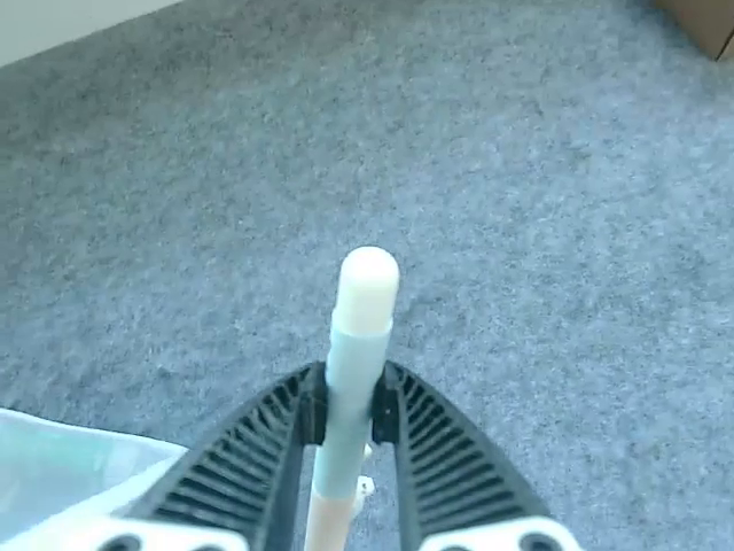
**Question:** What is the direct line distance between the pen at <358, 333> and point <434, 473>?
**Answer:** 3.4 cm.

**Question:** Now find how far point <443, 420> is from point <78, 107>.
**Answer:** 39.5 cm.

**Question:** What's the length of the vector from point <367, 203> to point <478, 231>?
**Answer:** 6.9 cm.

**Question:** What depth would a depth sensor at the camera report for point <478, 231>?
**Answer:** 29.6 cm.

**Question:** Say the depth of the pen at <358, 333>.
**Answer:** 11.1 cm.

**Question:** What is the depth value of point <367, 203>?
**Answer:** 31.4 cm.

**Question:** Looking at this photo, what's the depth of point <434, 473>?
**Answer:** 9.0 cm.

